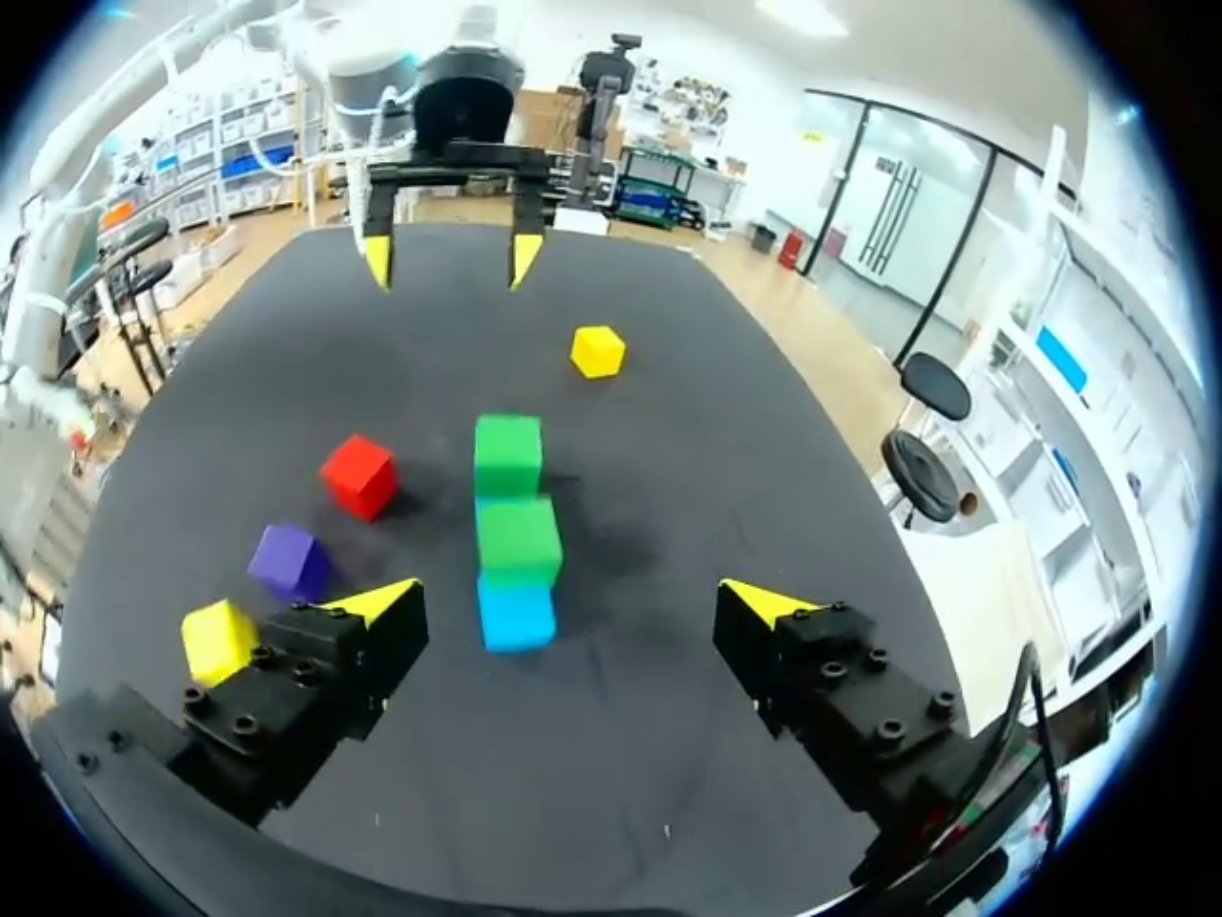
<question>What's the range from the camera to the red cube at [358, 472], in millimetres? No need to be exact.</question>
<answer>187</answer>
<question>Tell me the width of the yellow cube at [600, 348] in the real world. (in millimetres) No need to be exact.</question>
<answer>44</answer>
<question>Quick one: the yellow cube at [600, 348] or the purple cube at [291, 564], which is farther out from the camera?</question>
<answer>yellow cube</answer>
<question>how far away is the green cube at [506, 440] from the camera in this shot
(in millimetres) No need to be exact.</question>
<answer>185</answer>
